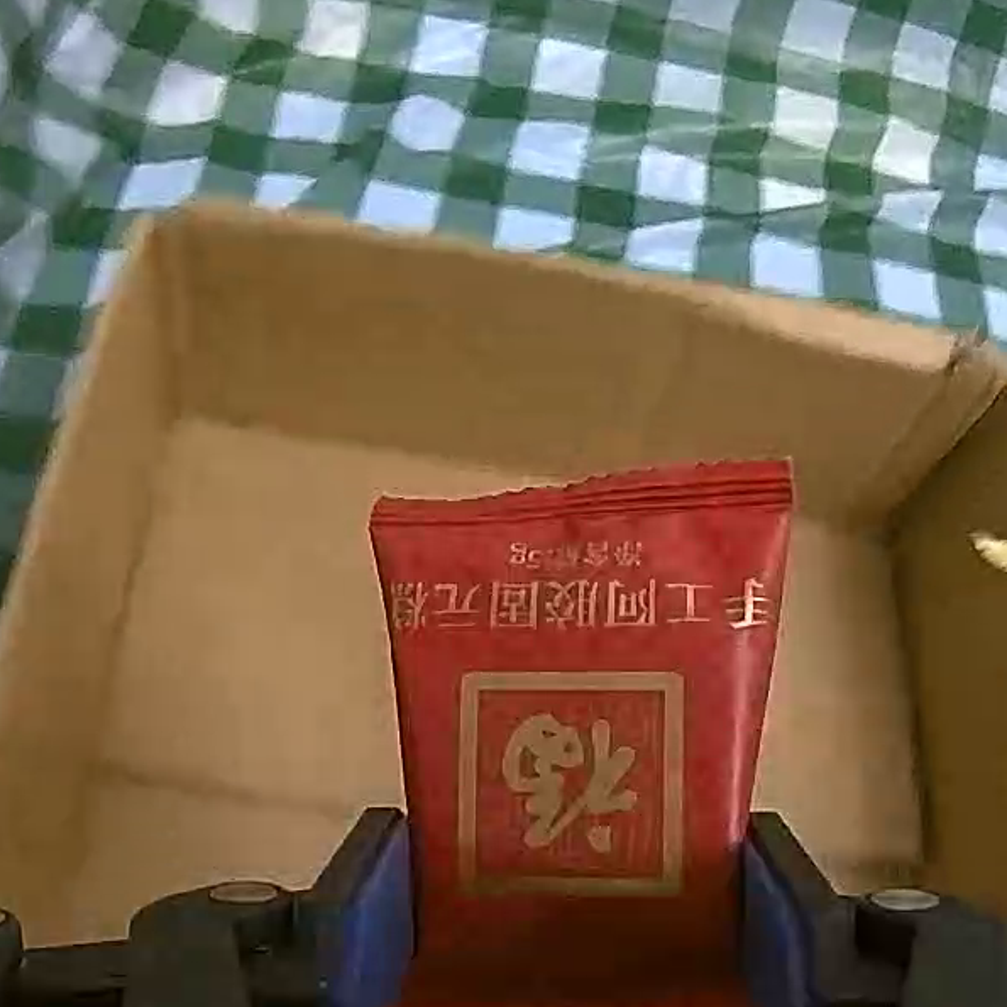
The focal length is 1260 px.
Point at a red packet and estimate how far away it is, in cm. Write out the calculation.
Pixel: (581, 645)
Opposite edges: (405, 770), (755, 754)
Size in pixels = √((755 − 405)² + (770 − 754)²) = 350 px
Actual size ≈ 3.8 cm
Distance = focal length × actual size ÷ size in pixels = 1260 × 3.8 ÷ 350 = 13.7 cm
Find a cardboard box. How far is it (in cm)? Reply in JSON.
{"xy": [187, 715], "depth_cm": 36.6}
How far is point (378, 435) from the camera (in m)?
0.429
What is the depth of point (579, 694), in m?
0.134
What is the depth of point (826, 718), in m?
0.412
